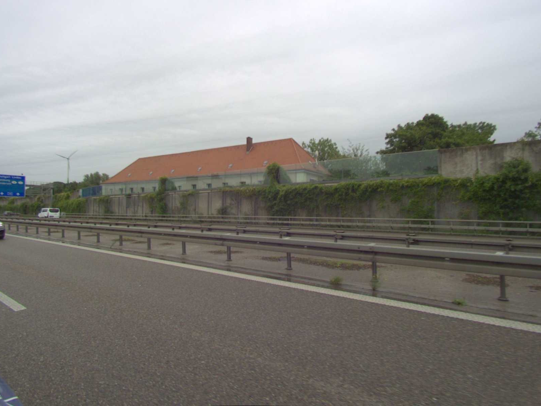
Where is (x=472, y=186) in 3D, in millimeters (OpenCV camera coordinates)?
(13593, -1073, 23673)

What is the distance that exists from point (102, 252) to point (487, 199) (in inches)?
935

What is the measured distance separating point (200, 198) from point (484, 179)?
2992 cm

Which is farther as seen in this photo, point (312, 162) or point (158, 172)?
point (158, 172)

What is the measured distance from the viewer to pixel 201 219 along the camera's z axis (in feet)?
131

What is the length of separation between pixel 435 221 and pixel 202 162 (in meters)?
39.9

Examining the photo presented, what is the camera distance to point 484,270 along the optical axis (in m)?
5.20

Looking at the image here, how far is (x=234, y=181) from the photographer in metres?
48.7

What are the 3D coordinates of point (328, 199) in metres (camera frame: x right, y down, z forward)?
(5.21, -0.30, 30.89)

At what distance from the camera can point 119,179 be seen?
65.4 meters

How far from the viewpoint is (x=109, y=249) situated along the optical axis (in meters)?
11.6

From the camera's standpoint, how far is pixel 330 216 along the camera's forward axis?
30.7 metres

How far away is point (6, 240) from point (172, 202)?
30.6m

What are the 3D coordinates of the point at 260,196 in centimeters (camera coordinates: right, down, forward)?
(-112, -69, 3565)

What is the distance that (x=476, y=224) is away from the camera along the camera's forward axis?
24158 mm

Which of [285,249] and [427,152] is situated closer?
[285,249]

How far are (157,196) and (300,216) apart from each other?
2399 centimetres

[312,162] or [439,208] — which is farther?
[312,162]

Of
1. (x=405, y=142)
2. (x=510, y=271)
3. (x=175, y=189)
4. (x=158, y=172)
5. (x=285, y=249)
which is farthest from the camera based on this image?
(x=158, y=172)

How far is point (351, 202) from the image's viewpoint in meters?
29.2

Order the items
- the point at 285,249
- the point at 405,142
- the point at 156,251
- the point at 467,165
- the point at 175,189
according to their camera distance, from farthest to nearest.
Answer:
the point at 175,189
the point at 405,142
the point at 467,165
the point at 156,251
the point at 285,249

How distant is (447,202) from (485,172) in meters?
3.00

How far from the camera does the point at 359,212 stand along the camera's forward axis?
28.7 m
